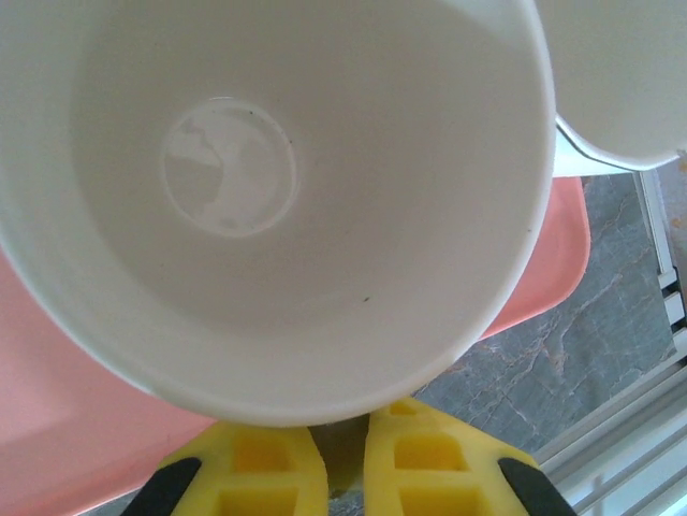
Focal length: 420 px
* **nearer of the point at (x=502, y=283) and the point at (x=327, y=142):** point at (x=502, y=283)
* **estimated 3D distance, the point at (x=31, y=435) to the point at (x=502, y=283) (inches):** 7.6
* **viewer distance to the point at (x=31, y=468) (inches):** 6.6
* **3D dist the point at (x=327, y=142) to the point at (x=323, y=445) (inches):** 3.1
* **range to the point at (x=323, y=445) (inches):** 2.7
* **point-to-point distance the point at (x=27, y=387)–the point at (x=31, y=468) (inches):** 1.3
